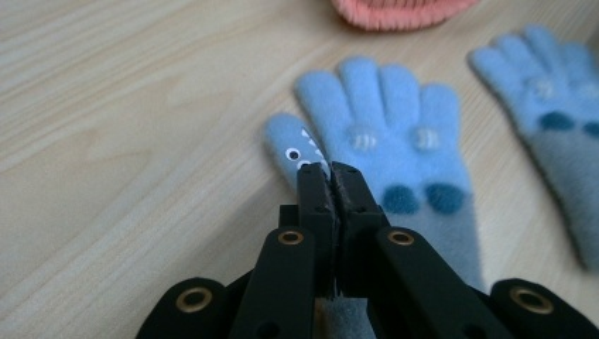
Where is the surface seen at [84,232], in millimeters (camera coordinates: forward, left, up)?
(103, 73, -21)

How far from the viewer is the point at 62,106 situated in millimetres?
119

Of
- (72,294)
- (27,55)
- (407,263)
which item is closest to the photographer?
(407,263)

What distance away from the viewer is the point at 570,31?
18.8cm

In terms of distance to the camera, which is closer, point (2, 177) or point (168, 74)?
point (2, 177)

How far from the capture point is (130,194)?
0.111 m

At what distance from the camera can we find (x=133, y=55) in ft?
0.437

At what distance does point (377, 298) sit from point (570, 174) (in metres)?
0.116

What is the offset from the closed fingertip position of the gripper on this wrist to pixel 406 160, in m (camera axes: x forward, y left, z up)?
(0.012, -0.034, 0.011)

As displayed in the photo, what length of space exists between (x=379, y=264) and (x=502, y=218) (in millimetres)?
92

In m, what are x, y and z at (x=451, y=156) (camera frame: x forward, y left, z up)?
(0.128, -0.064, 0.006)

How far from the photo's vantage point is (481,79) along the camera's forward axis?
6.30 inches

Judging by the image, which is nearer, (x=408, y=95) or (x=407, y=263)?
(x=407, y=263)

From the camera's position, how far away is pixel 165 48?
137 mm

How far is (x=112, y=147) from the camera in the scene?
0.116m

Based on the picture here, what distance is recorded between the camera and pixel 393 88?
0.465 ft

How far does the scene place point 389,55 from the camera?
0.157m

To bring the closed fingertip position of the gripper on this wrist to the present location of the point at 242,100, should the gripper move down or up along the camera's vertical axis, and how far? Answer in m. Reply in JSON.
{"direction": "up", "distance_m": 0.037}

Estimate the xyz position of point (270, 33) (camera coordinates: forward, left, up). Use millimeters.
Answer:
(150, 14, 67)

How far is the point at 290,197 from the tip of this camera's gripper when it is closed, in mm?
14

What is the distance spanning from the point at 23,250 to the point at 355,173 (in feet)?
0.360

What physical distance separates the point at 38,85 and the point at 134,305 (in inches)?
3.78

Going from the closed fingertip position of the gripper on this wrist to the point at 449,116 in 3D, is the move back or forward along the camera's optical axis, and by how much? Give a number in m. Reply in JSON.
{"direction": "forward", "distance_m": 0.028}

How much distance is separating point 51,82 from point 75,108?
0.016m

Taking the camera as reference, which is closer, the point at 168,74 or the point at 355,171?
the point at 355,171

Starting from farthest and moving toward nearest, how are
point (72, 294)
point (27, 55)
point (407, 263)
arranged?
point (27, 55), point (72, 294), point (407, 263)

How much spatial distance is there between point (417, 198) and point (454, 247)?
0.90 inches
